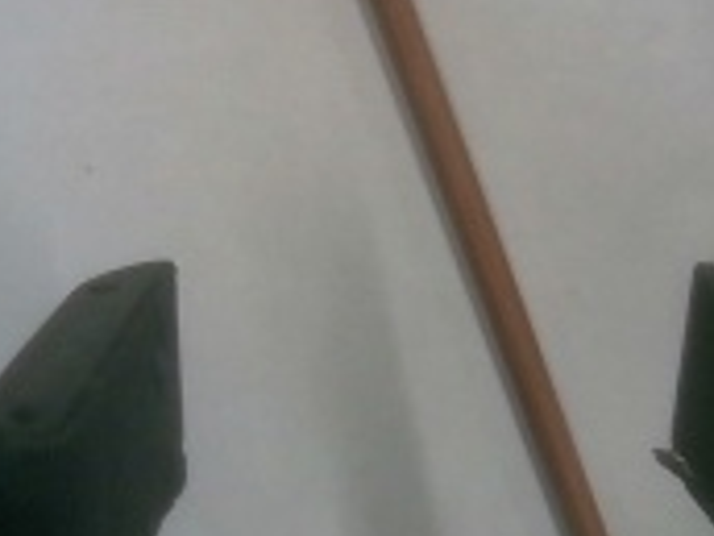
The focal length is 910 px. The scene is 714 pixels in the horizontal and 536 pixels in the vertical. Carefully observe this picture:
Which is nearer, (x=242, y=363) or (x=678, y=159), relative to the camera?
(x=242, y=363)

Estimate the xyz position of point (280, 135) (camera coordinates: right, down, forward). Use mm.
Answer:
(-14, -25, 168)

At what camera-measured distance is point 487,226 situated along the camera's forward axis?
0.560ft

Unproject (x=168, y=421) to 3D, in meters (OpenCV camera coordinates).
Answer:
(-0.020, 0.016, 0.094)

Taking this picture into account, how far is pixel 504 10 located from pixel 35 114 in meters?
0.092

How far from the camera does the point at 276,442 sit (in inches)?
6.29

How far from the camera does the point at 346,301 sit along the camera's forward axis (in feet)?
0.543

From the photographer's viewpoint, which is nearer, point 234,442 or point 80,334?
point 80,334

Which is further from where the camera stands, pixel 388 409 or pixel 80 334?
pixel 388 409

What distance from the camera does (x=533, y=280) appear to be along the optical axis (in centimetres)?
17.2

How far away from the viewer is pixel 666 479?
0.171 metres

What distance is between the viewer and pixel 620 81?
0.181 m

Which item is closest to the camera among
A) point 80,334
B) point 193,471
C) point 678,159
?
point 80,334

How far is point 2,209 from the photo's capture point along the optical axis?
15.8 centimetres

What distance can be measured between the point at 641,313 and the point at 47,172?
0.373ft

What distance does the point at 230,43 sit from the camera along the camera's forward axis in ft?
0.554

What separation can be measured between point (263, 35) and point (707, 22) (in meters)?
0.092

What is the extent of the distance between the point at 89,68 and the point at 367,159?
2.11 inches

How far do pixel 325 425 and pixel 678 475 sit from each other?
68 millimetres

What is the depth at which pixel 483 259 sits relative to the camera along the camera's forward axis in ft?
0.559

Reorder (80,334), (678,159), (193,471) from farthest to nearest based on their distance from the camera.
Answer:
(678,159)
(193,471)
(80,334)

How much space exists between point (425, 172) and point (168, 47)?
0.053m

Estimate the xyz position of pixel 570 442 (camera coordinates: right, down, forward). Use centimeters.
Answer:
(4.0, 3.2, 16.8)
